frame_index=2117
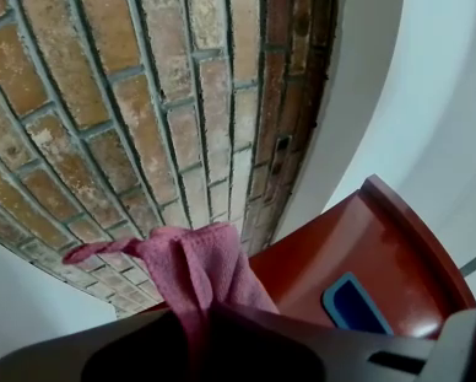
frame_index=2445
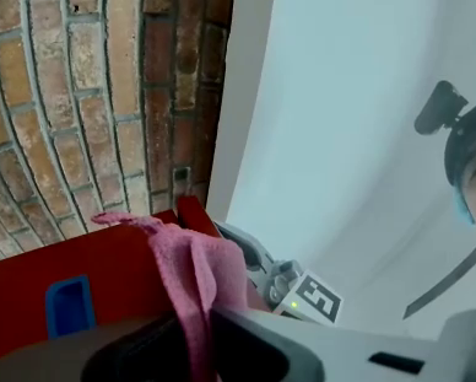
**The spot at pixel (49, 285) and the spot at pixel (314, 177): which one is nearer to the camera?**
spot at pixel (49, 285)

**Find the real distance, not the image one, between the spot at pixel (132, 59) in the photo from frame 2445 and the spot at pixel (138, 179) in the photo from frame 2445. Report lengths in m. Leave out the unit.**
0.248

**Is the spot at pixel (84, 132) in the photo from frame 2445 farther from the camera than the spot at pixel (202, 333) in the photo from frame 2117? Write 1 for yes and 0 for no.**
1

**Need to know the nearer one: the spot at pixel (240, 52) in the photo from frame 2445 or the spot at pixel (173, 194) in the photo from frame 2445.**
spot at pixel (240, 52) in the photo from frame 2445

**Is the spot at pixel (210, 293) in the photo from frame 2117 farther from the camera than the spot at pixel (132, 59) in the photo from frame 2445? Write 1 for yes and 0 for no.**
0

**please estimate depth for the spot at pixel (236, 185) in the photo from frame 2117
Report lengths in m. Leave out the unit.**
0.456

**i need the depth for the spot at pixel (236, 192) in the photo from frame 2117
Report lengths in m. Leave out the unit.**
0.475

